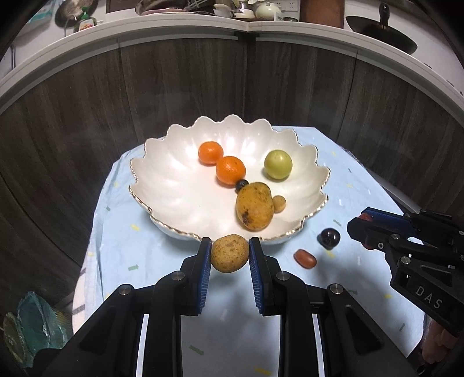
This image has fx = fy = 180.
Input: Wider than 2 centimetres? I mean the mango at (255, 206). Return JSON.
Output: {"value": true}
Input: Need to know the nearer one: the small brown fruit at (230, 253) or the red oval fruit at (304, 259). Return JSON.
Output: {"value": "small brown fruit"}
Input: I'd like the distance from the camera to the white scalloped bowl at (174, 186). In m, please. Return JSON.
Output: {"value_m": 0.274}
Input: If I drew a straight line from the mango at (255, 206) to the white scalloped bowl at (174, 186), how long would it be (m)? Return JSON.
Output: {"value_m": 0.139}
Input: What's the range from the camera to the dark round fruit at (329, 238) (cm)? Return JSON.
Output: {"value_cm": 20.1}
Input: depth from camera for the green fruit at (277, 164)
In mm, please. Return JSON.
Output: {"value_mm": 267}
